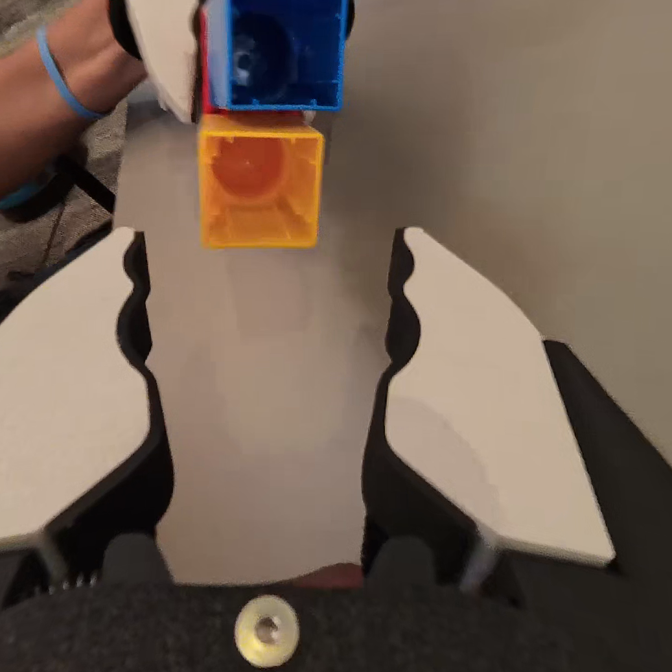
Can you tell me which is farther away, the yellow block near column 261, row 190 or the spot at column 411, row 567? the yellow block near column 261, row 190
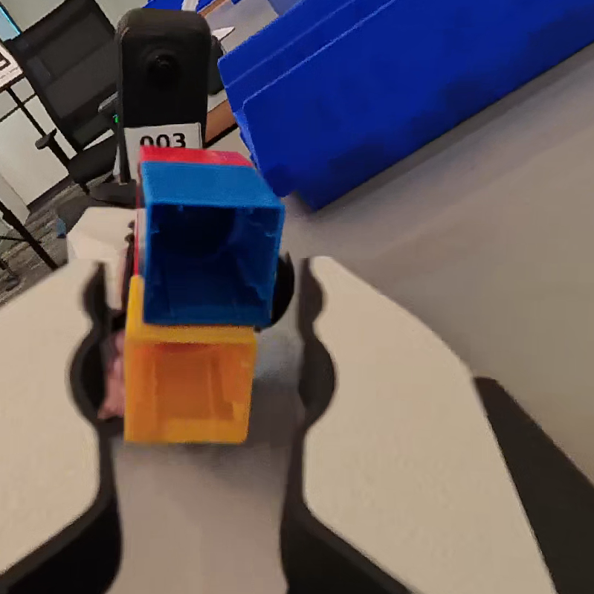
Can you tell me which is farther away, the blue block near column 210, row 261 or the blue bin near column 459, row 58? the blue bin
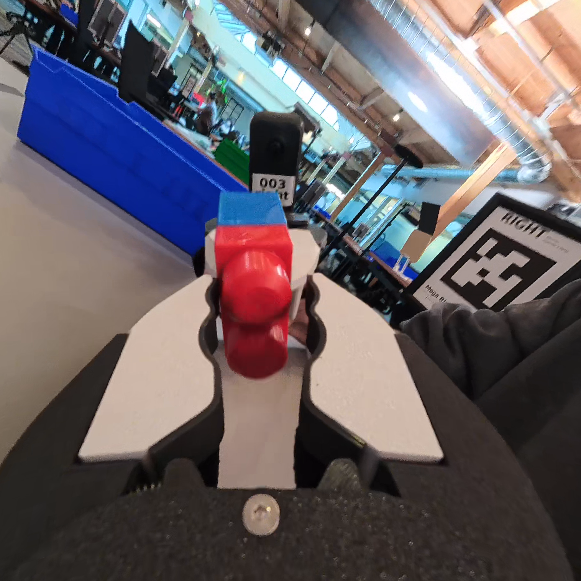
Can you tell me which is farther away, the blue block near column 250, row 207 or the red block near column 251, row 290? the blue block
